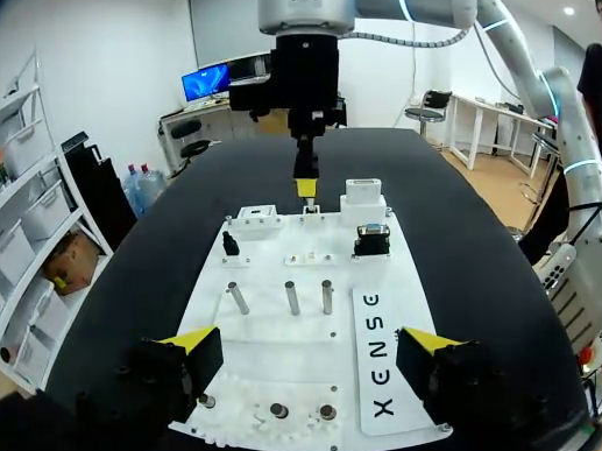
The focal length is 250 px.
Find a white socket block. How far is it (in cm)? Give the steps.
Position in the image: (362, 191)
Edge pixels: (347, 192), (381, 192)
Apparent size = 381 − 347 = 34 px
Real size ≈ 4.3 cm
Depth = focal length × real size / apparent size = 250 × 4.3 / 34 = 31.6 cm
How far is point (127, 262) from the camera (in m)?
0.319
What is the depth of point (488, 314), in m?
0.197
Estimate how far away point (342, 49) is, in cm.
223.9
